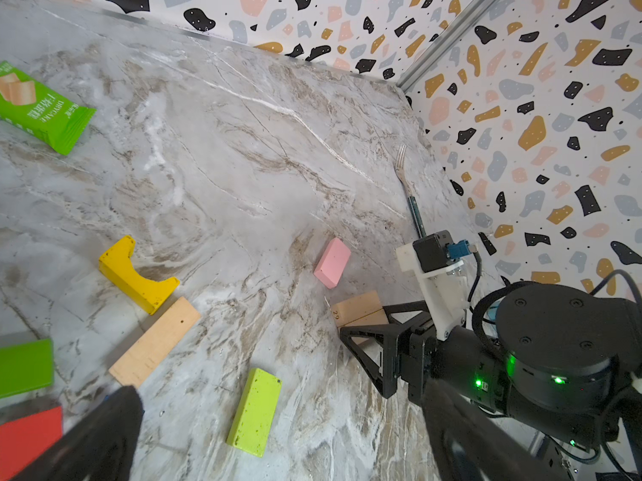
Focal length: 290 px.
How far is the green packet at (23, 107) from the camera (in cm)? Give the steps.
Actual size ≈ 4.4 cm
Edges: (14, 125), (37, 81)
Size in the image = sqrt((37 - 14)^2 + (125 - 81)^2) = 50 px
Depth = focal length * actual size / size in the image = 290 * 4.4 / 50 = 25.5 cm
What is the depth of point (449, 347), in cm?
26.7
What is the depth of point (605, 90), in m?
0.523
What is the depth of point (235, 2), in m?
0.438
